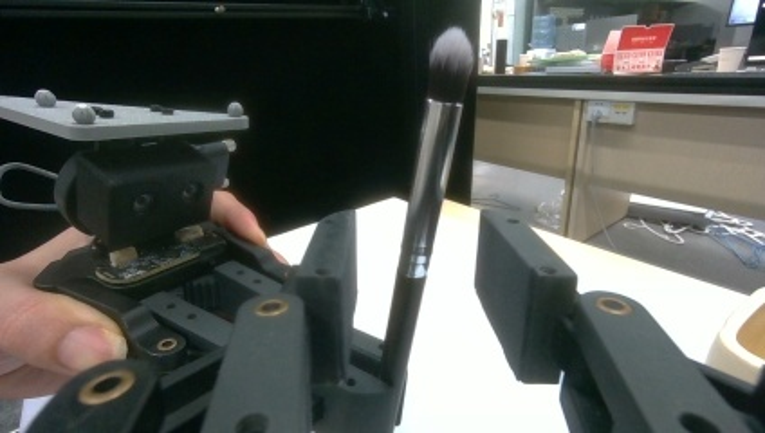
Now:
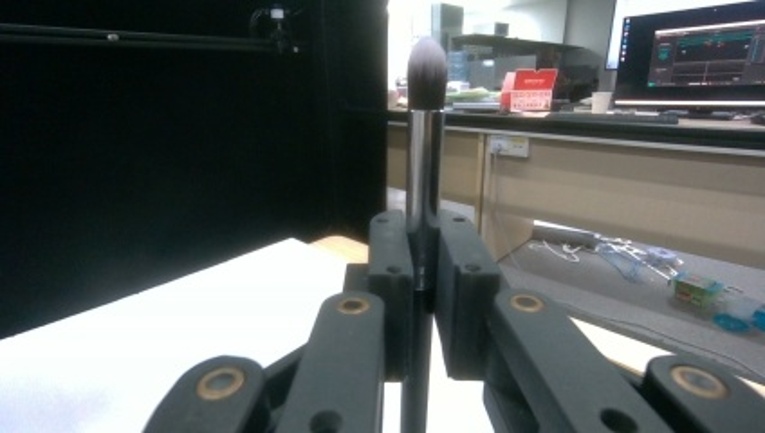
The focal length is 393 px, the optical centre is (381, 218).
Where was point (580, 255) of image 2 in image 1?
[685, 236]
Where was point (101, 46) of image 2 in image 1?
[206, 18]
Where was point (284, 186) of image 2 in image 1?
[369, 155]
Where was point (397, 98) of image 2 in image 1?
[483, 65]
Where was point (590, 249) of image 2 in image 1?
[699, 231]
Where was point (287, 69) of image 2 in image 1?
[375, 36]
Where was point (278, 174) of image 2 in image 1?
[364, 142]
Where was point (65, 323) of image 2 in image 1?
hidden
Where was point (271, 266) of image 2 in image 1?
[379, 221]
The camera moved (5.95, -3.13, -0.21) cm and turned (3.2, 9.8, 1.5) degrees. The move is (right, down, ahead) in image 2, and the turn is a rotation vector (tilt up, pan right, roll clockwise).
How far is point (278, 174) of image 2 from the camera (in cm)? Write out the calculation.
Match in image 1: (364, 142)
Lens distortion: small
Without the rotation = (364, 142) rotated by (-3.2, -9.8, -1.5) degrees = (294, 165)
Shift in x = 294 - 278 = 16 px
Pixels from centre = 294 - 381 = -87 px
Depth = (focal length * move right - pixels from centre * move ahead) / shift = (393 * 5.95 - (-87) * (-0.21)) / 16 = (2338.35 - 18.27) / 16 = 2320.08 / 16 = 145.0 cm
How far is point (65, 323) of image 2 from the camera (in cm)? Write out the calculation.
Match in image 1: hidden, so can't triangulate
Estimated depth: about 43.8 cm
